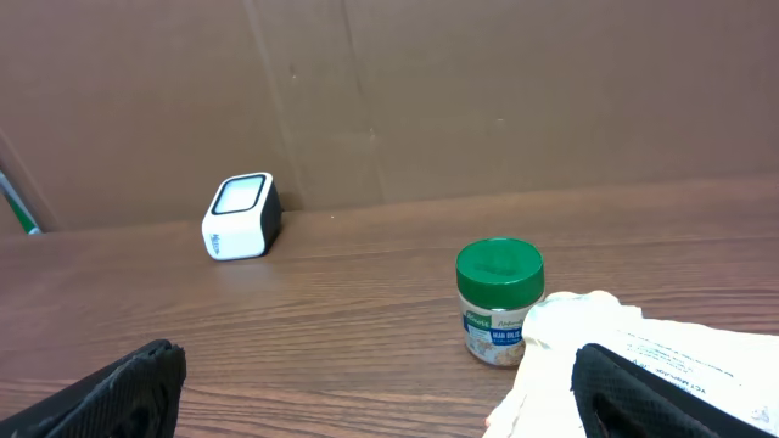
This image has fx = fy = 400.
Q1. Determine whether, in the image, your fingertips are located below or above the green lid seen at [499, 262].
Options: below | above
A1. below

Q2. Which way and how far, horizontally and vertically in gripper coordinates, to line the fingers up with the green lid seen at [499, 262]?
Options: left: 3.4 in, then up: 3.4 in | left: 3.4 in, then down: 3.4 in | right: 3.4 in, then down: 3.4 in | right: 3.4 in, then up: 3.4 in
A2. right: 3.4 in, then down: 3.4 in

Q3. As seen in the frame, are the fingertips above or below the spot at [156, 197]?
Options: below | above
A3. below

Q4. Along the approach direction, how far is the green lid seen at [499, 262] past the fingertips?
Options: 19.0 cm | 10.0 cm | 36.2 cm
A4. 19.0 cm

